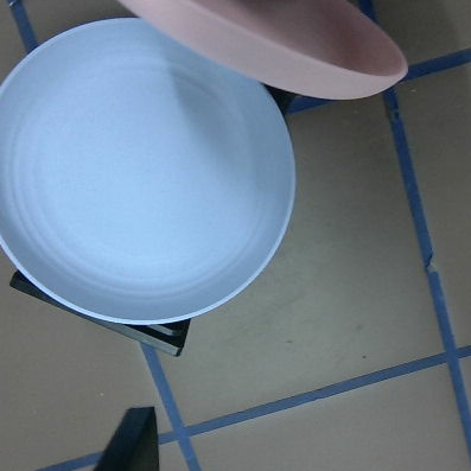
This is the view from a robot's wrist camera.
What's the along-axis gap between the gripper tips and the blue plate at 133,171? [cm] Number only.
24.3
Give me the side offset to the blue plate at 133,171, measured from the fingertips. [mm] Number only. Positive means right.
-117
